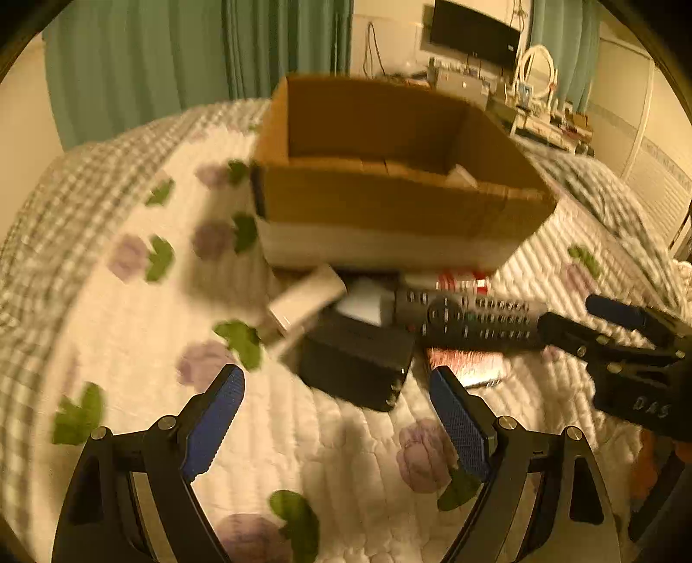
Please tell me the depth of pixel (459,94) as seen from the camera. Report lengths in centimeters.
122.3 cm.
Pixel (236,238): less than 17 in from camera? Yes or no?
Yes.
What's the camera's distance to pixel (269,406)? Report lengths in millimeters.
143 mm.
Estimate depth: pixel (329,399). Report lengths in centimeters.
15.5 cm.
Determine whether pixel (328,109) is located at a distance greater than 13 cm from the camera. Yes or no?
Yes.
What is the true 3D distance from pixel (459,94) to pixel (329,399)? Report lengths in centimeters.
192.0 cm.
